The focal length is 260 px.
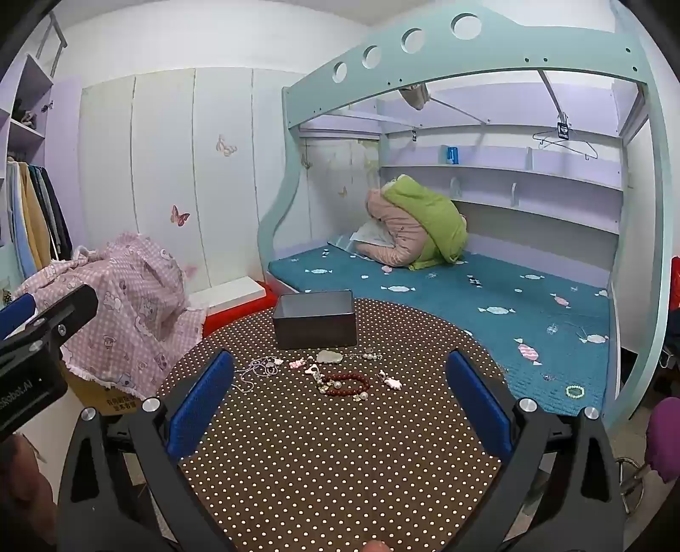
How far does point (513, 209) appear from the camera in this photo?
1.31 metres

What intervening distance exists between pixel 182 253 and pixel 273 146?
91.5 cm

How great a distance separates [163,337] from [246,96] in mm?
1527

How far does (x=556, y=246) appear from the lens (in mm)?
1200

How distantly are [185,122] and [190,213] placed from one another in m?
0.59

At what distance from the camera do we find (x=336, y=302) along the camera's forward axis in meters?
0.48

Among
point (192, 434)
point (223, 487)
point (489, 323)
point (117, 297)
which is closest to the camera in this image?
point (192, 434)

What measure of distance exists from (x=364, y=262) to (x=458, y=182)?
879 mm

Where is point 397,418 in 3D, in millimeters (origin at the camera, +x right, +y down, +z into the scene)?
(75, 185, 301)

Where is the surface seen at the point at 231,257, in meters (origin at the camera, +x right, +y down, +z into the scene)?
(-0.709, -0.126, 1.623)

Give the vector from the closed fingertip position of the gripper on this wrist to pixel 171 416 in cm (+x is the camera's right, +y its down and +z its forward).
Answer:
(-5.4, 0.7, -6.8)

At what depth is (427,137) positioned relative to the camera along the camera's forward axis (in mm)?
1743

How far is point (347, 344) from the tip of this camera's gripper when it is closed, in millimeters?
340

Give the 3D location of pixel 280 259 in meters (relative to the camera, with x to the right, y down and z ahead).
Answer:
(-0.417, -0.123, 1.810)

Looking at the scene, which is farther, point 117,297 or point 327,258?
point 327,258

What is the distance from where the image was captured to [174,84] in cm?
102.6

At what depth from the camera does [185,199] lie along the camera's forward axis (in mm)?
1335

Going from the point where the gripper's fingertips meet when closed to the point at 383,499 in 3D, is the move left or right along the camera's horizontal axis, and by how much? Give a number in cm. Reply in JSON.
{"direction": "right", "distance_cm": 4.4}

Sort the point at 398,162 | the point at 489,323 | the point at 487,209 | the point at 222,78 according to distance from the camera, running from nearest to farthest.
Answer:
the point at 489,323 < the point at 222,78 < the point at 487,209 < the point at 398,162

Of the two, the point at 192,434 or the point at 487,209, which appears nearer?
the point at 192,434

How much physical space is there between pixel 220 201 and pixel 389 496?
166.3 centimetres

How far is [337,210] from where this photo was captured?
6.638 ft

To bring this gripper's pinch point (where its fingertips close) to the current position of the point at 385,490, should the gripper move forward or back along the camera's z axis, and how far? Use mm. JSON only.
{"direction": "forward", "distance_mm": 75}

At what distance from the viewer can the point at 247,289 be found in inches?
58.74

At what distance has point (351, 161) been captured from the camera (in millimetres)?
1970

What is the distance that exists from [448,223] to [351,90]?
3.064 ft
